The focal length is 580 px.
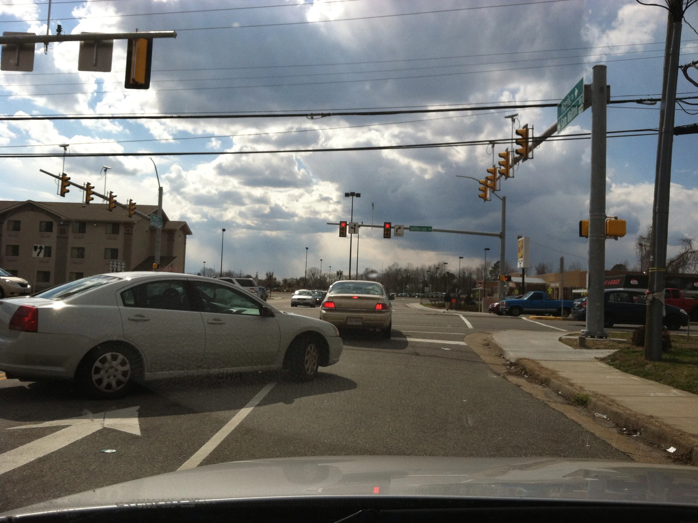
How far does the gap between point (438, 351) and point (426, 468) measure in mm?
10373

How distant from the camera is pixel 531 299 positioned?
35115mm

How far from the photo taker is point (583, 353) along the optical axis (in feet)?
41.7

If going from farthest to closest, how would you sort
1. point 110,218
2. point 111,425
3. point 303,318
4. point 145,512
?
1. point 110,218
2. point 303,318
3. point 111,425
4. point 145,512

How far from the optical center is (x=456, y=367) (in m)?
10.8

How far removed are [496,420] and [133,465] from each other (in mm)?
3920

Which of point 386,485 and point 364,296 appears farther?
point 364,296

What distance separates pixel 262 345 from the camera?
779 centimetres

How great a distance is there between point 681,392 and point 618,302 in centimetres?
1802

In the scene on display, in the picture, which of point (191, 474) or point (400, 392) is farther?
point (400, 392)

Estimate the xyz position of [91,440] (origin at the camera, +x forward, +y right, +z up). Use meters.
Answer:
(5.10, -2.29, -1.59)

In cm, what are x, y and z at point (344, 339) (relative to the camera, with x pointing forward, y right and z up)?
(1465, -12, -200)

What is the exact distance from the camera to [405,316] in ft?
91.3

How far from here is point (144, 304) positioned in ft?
22.6

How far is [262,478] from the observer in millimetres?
2670

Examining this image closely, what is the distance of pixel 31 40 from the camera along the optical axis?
11.9 metres

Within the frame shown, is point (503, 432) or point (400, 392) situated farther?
point (400, 392)

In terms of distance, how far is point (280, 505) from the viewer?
7.20 ft

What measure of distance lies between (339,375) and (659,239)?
6.54 metres

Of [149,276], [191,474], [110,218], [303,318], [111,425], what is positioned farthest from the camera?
[110,218]

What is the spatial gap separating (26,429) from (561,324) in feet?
78.9

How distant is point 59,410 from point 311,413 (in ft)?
8.75

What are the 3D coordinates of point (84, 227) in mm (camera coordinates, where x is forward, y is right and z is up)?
(57836, -26537, 3450)
